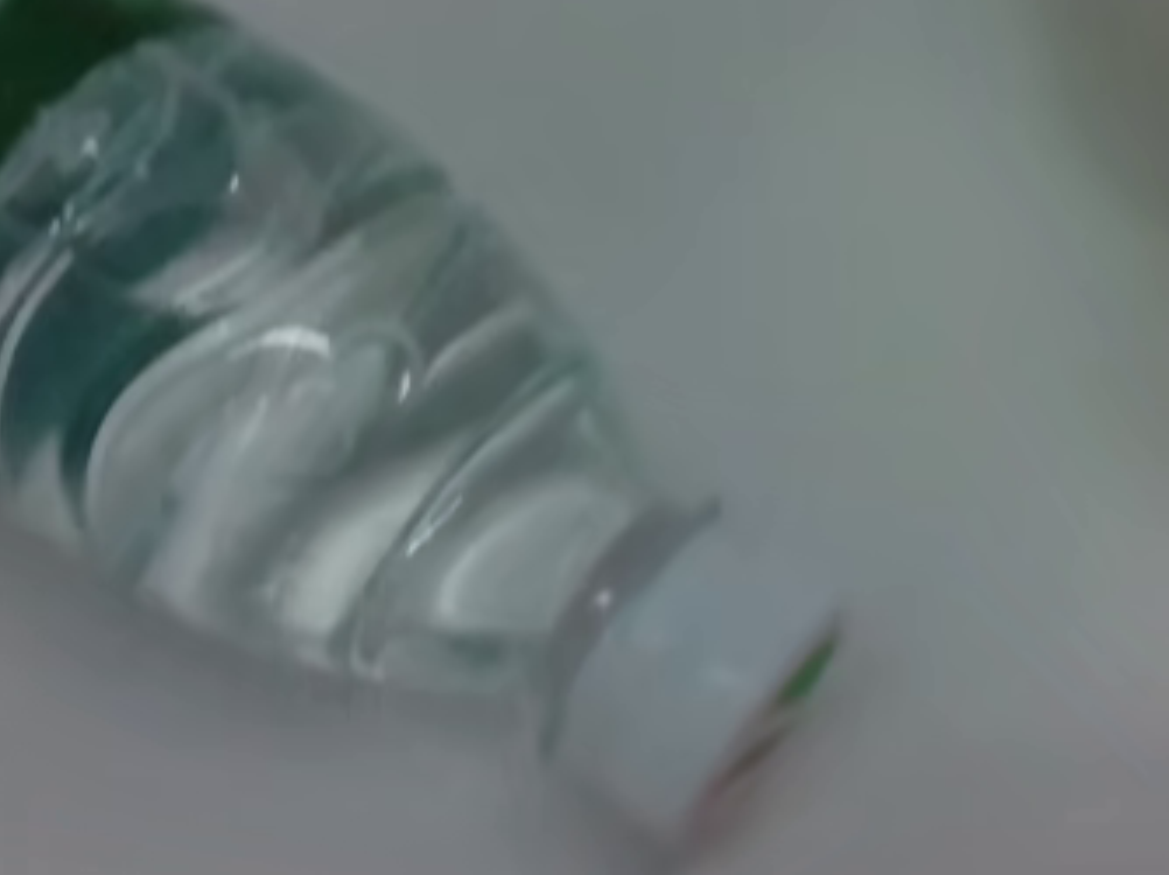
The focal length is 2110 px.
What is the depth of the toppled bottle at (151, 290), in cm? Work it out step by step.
True span ≈ 5.8 cm
Endpoints: (5, 501), (306, 67)
Apparent span = √((306 − 5)² + (501 − 67)²) = 528 px
Depth = focal length × true span / apparent span = 2110 × 5.8 / 528 = 23.2 cm
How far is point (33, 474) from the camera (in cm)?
22.7
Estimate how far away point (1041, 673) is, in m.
0.267
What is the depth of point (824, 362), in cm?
28.7
